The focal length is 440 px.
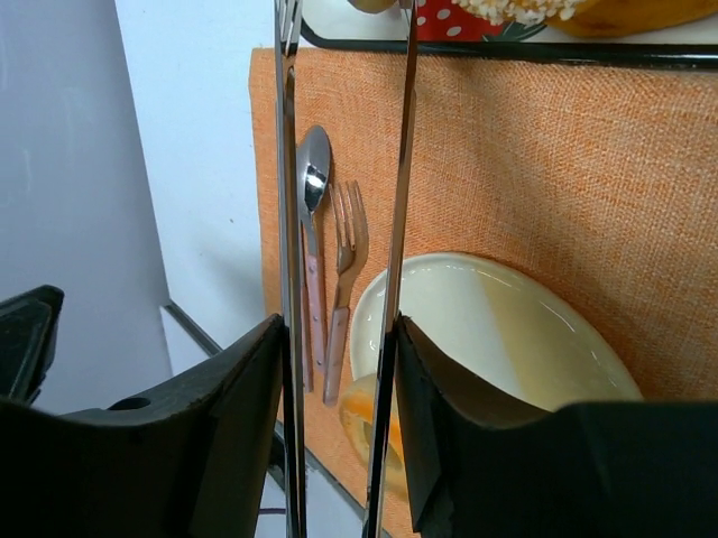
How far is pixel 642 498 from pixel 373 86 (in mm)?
255

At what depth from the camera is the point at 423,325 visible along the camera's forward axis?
0.280m

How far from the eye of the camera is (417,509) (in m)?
0.094

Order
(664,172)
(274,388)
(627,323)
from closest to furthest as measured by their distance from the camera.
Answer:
(274,388) < (664,172) < (627,323)

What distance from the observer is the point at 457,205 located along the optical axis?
23.7cm

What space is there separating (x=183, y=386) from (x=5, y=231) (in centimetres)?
66.7

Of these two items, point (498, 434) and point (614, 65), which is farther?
point (614, 65)

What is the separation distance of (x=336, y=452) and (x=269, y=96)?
0.320 meters

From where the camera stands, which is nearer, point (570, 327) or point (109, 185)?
point (570, 327)

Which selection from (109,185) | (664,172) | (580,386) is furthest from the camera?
(109,185)

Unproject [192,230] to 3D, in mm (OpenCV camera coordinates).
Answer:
(-215, -58, 563)

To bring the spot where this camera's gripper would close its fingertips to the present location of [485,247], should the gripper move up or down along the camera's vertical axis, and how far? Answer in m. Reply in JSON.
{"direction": "up", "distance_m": 0.032}

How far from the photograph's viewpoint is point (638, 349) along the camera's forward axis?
0.188m

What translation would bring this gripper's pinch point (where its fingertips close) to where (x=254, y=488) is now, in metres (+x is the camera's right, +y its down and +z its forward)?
(-0.019, 0.034, -0.046)

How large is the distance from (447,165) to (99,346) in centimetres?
71.0

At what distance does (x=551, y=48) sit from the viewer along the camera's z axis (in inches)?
6.88

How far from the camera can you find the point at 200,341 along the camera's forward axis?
25.59 inches

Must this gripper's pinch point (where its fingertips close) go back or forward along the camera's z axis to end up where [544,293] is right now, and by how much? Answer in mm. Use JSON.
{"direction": "forward", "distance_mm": 57}

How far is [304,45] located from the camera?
0.290 m

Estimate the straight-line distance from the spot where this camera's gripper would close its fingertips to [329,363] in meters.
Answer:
0.240

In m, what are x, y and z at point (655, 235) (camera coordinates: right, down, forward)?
(0.114, -0.015, 0.167)

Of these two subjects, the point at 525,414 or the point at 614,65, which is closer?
the point at 525,414

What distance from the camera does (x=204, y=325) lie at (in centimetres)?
63.2

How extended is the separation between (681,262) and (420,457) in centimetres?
13.8

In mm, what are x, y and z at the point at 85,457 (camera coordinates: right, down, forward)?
(-28, 19, 45)

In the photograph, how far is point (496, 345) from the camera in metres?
0.242

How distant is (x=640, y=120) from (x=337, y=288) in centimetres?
23.1
